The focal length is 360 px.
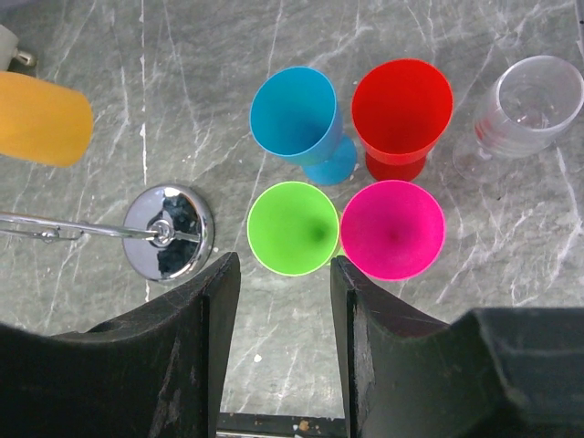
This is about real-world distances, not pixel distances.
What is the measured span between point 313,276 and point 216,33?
39.4 centimetres

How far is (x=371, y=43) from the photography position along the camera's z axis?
1.575 ft

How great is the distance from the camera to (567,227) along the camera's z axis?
0.402 meters

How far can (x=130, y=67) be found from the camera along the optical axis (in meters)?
0.581

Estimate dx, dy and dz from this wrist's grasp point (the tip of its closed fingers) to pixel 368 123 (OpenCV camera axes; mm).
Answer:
(70, -106, 195)

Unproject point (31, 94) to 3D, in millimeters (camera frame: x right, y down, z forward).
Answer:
(-234, -107, 311)

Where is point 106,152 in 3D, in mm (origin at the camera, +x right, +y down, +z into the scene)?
(-312, -103, 577)

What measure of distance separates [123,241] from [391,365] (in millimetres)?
545

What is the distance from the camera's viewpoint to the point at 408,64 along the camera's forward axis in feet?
0.993

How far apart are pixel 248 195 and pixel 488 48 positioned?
361mm

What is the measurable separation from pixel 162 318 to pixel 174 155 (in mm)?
501

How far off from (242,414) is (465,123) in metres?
0.478

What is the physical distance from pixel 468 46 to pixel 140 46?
0.495 meters

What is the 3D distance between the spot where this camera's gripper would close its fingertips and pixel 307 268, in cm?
17.5

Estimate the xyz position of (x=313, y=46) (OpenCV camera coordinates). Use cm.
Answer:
(2.0, -23.8, 50.1)

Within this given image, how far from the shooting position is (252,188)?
0.505m

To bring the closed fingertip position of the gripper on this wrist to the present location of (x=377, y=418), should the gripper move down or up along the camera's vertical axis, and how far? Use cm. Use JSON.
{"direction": "down", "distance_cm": 2.6}

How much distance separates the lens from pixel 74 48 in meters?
0.616

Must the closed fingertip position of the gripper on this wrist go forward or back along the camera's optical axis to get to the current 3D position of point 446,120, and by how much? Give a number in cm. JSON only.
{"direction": "forward", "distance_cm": 14.4}

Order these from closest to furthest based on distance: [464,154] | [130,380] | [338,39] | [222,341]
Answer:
[130,380]
[222,341]
[464,154]
[338,39]

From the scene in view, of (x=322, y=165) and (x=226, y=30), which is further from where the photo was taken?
(x=226, y=30)

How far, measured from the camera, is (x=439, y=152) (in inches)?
17.52

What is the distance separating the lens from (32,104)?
0.309 m

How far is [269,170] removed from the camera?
501 millimetres

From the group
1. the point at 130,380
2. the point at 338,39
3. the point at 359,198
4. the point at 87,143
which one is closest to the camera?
the point at 130,380

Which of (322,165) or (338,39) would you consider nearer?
(322,165)

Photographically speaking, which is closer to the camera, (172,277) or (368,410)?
(368,410)
